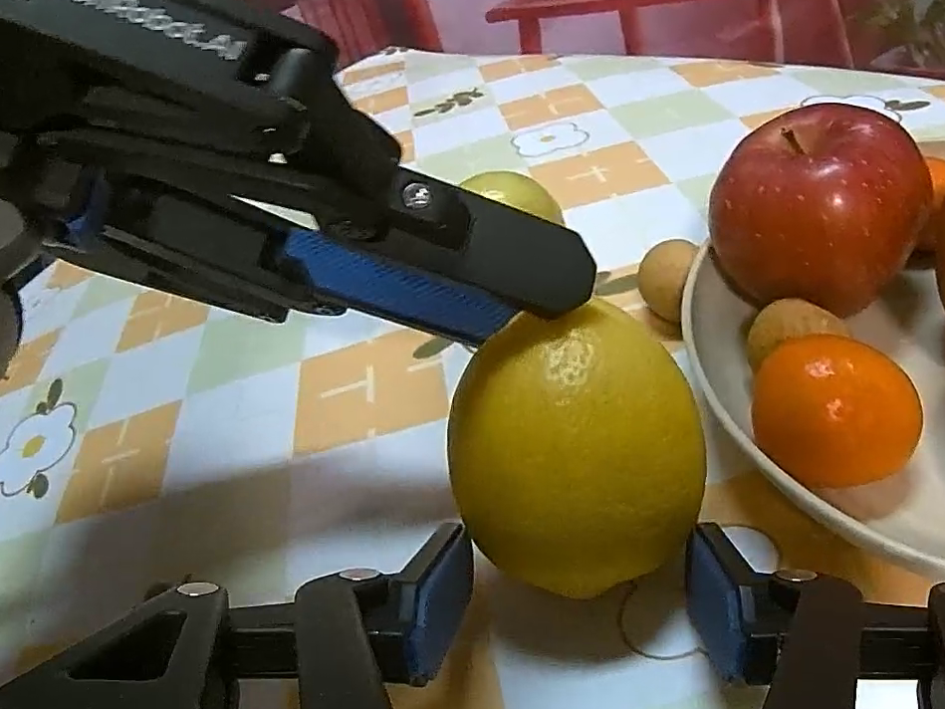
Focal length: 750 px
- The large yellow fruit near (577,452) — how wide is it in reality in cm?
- approx. 4.8 cm
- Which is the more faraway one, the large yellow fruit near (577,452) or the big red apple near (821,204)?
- the big red apple
